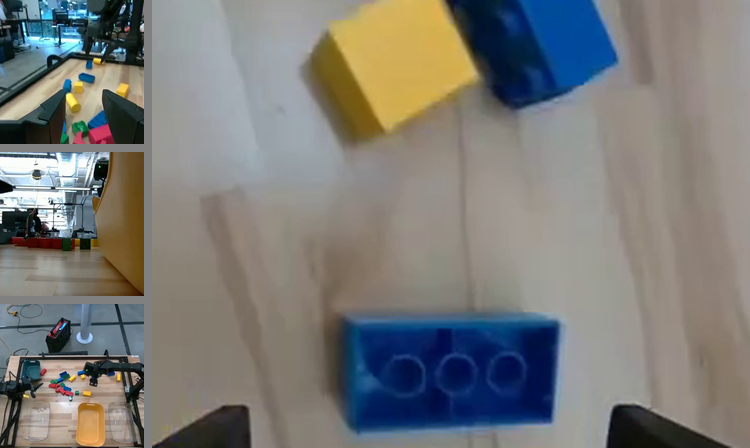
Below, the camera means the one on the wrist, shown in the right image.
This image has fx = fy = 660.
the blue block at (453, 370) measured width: 34 millimetres.
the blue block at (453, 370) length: 66 millimetres.
